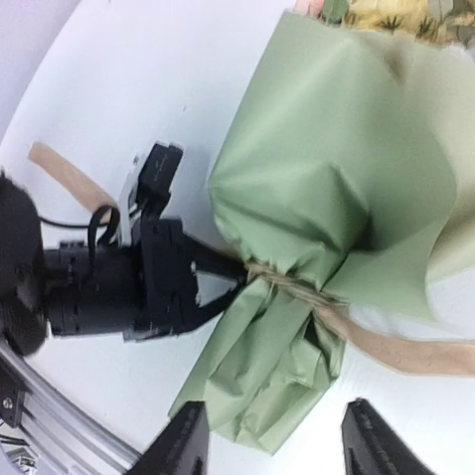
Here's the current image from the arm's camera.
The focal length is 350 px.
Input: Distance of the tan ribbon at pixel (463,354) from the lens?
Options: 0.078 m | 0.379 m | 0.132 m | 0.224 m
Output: 0.224 m
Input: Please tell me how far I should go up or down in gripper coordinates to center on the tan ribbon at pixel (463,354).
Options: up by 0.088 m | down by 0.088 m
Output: down by 0.088 m
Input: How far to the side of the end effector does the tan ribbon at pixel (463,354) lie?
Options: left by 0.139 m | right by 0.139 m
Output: right by 0.139 m
